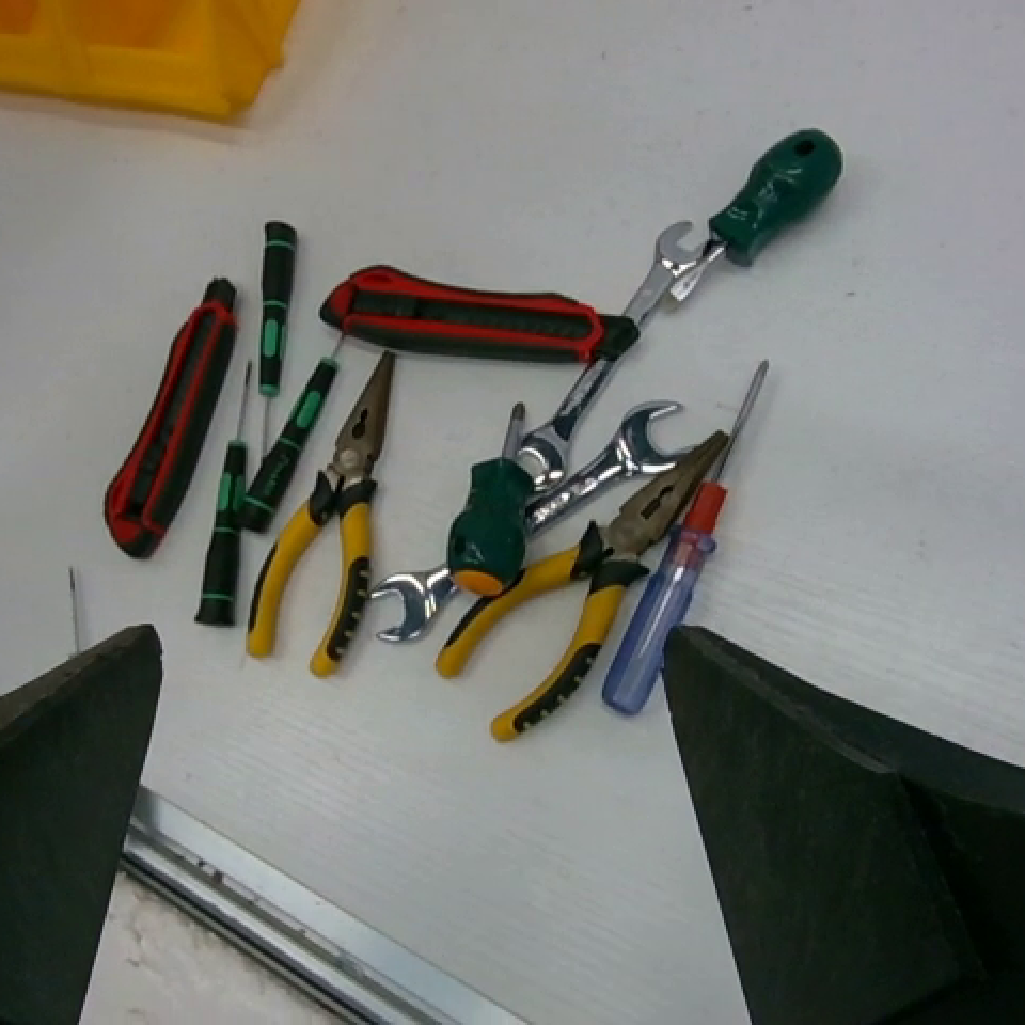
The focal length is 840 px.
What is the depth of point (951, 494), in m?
0.33
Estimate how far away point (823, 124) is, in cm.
38.9
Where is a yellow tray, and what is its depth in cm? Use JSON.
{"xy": [101, 65], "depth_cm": 49.9}
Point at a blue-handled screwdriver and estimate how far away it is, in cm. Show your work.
Pixel: (667, 598)
Edges: (617, 710), (768, 366)
Size in pixels = sqrt((768 - 617)^2 + (710 - 366)^2) = 376 px
Actual size: about 16.2 cm
Depth = focal length * actual size / size in pixels = 840 * 16.2 / 376 = 36.2 cm
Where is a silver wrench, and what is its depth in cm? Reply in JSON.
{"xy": [628, 458], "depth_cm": 37.4}
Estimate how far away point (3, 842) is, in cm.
9.4
